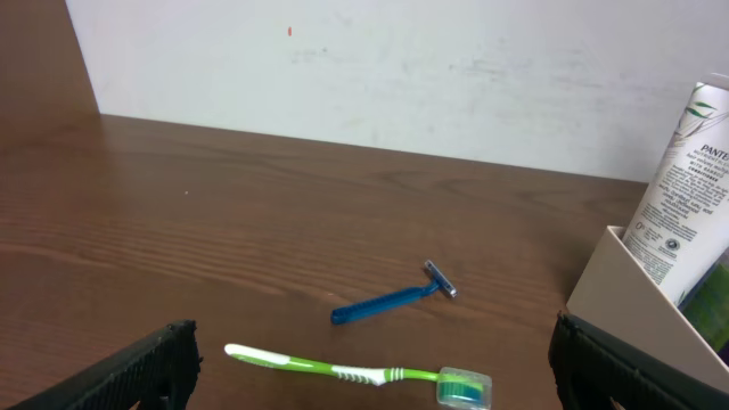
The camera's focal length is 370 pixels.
- Tool tip moves 30 cm along its heading. Still short of the white tube at (677, 234) afterwards?
1. No
2. Yes
- 1.
- Across and up/down, how far is the green toothbrush at (464, 386) from where the TCP is pointing?
1. 6.8 cm to the left / 15.0 cm up
2. 6.8 cm to the right / 15.0 cm down
3. 6.8 cm to the left / 15.0 cm down
4. 6.8 cm to the right / 15.0 cm up
- 2.
- Fingertips to the blue razor at (368, 308), what's the distance?
1. 22.6 cm
2. 10.5 cm
3. 7.1 cm
4. 15.4 cm
- 1.
- Let me know the depth of the green toothbrush at (464, 386).
1. 12.6 cm
2. 50.5 cm
3. 25.3 cm
- 3.
- lateral offset of the white tube at (677, 234) from the gripper fingers?
1. 20.6 cm to the left
2. 20.6 cm to the right
- 2.
